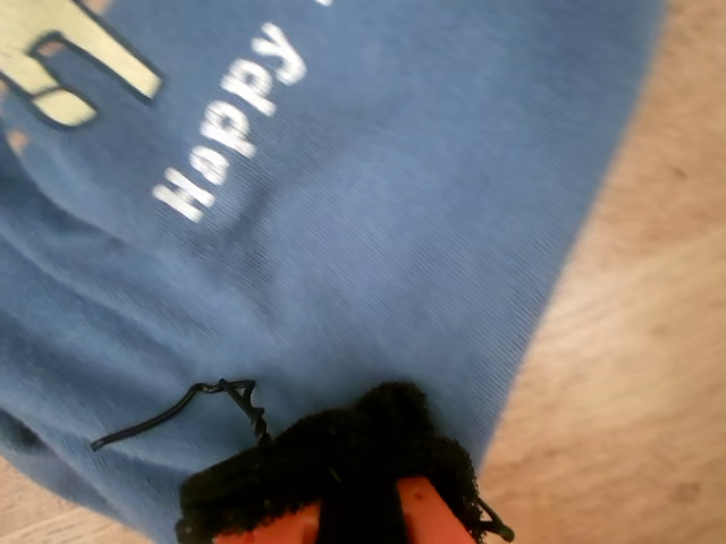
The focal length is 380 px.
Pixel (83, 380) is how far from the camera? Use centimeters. 11.0cm from the camera.
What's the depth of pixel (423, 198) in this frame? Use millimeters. 98mm, roughly.
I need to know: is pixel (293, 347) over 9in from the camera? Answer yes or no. No
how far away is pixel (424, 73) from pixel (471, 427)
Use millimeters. 93mm
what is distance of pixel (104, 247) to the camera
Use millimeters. The camera is 107mm from pixel (104, 247).
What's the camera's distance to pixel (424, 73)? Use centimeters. 9.5cm from the camera.
